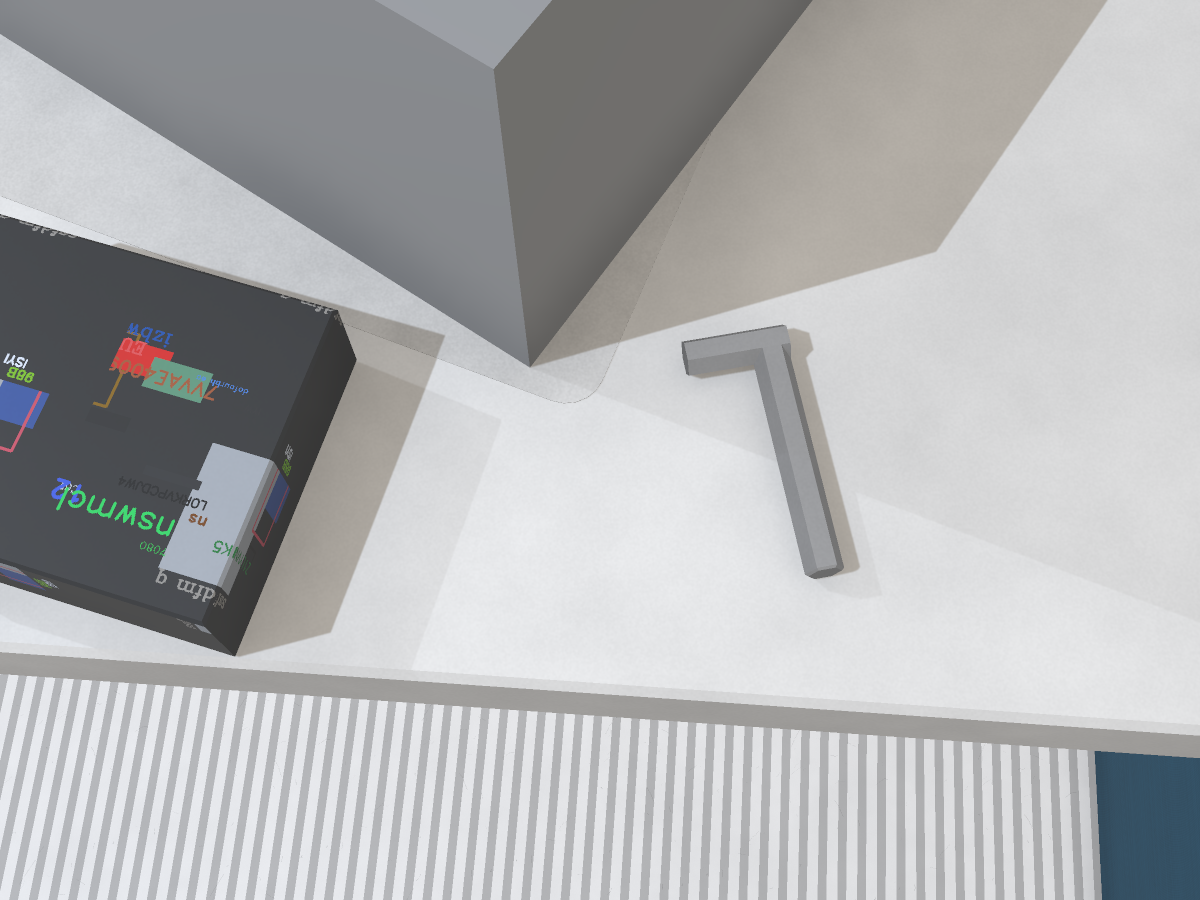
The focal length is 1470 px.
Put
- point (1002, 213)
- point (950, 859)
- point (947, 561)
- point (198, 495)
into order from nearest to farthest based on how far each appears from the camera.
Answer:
point (198, 495) → point (947, 561) → point (1002, 213) → point (950, 859)

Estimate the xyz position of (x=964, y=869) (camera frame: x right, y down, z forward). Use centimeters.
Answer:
(30.4, 35.0, 122.4)

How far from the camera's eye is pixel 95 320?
0.331 meters

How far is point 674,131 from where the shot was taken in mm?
353

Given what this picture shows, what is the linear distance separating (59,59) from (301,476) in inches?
5.31

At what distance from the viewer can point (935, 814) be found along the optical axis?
1.240 meters

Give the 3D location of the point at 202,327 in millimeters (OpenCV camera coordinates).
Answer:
(-89, -28, 330)

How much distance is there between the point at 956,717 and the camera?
12.88 inches

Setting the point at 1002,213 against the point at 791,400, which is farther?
the point at 1002,213

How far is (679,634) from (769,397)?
0.060 meters

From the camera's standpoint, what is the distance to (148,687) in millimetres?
1284

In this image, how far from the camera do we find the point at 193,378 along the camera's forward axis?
1.067 ft

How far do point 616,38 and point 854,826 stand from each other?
1.052 meters

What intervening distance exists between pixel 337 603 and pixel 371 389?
54 millimetres

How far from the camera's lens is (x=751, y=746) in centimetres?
126.2

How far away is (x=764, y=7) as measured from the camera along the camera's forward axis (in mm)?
360

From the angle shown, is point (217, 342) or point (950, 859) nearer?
point (217, 342)
